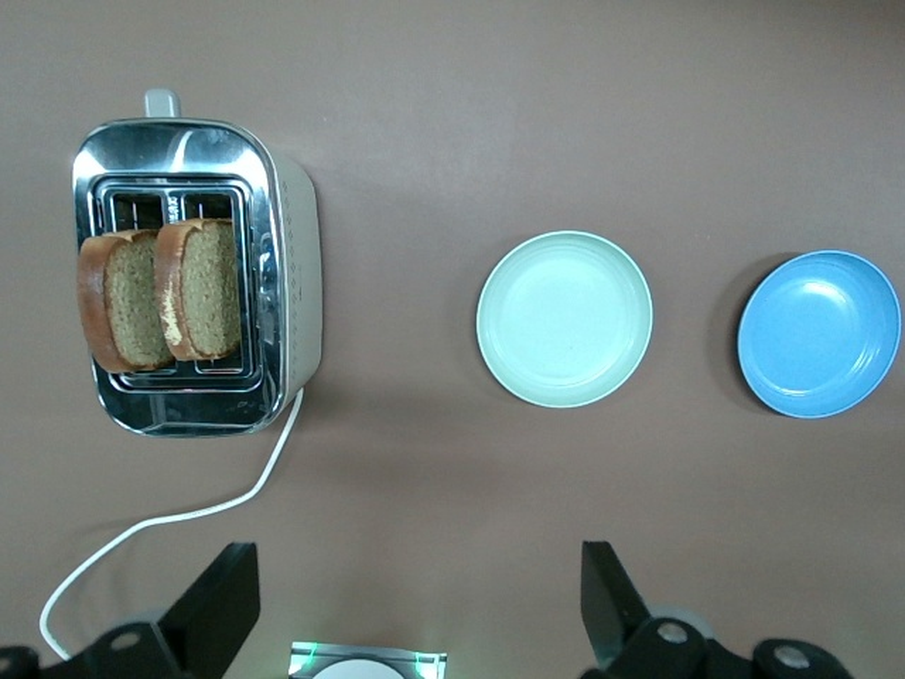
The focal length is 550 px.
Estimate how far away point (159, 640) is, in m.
0.104
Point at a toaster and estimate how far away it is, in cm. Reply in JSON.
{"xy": [161, 169], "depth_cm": 40.3}
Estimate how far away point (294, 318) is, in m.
0.471
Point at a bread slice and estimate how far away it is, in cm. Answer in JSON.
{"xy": [118, 310], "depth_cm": 38.7}
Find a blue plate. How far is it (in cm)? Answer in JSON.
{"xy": [822, 321], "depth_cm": 64.3}
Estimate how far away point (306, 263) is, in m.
0.520
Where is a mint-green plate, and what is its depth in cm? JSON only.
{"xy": [563, 307], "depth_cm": 62.5}
